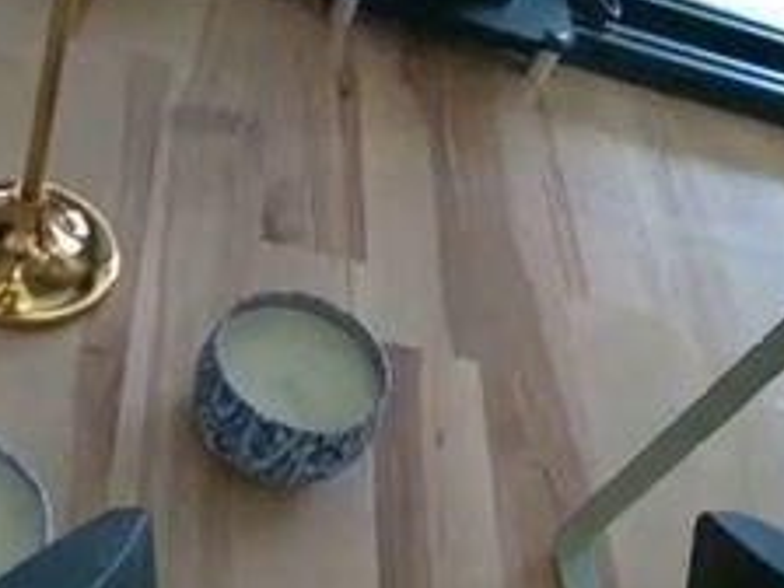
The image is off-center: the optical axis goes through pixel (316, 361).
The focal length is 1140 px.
Suppose the camera sits at the origin with axes x forward, y left, z up. Where, in centimetres, is the round patterned cup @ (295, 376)? (36.1, 1.4, -0.5)
